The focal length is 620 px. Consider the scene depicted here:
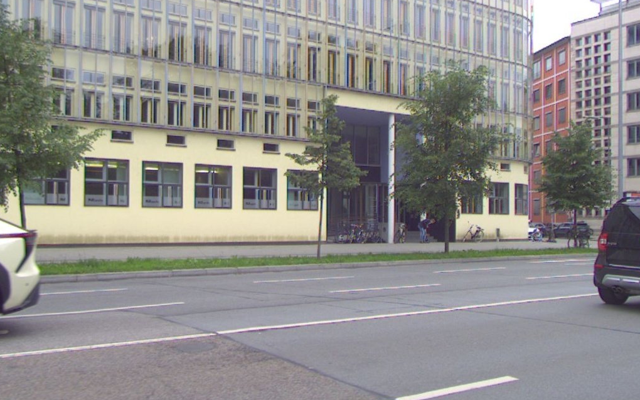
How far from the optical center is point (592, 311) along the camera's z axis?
30.4 feet

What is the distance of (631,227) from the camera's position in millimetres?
9098

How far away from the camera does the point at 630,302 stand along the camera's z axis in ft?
32.5

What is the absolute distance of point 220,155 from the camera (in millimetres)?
28184

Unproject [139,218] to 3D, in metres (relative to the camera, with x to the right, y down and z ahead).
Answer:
(-7.71, 0.76, 25.62)

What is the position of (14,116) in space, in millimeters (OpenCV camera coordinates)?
(-7533, -1976, 14409)

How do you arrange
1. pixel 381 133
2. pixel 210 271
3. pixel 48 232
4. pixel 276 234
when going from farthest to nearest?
pixel 381 133 → pixel 276 234 → pixel 210 271 → pixel 48 232

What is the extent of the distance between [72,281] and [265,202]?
73.4ft

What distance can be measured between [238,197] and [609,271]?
21.0m

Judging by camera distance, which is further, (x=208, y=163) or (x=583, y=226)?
(x=208, y=163)

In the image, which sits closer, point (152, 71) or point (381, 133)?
point (152, 71)

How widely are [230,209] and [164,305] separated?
19.3 meters

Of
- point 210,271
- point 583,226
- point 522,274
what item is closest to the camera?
point 583,226

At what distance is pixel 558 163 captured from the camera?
2941cm

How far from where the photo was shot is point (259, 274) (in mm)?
15105

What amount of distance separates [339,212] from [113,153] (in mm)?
19414

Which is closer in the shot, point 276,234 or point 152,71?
point 152,71

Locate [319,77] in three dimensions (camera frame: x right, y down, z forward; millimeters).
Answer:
(-132, -5973, 31644)

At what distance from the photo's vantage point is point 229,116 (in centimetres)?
2859

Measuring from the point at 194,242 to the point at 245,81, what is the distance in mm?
7763

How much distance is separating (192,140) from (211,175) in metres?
1.75

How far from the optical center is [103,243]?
24.3 m

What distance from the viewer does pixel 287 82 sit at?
30.5m
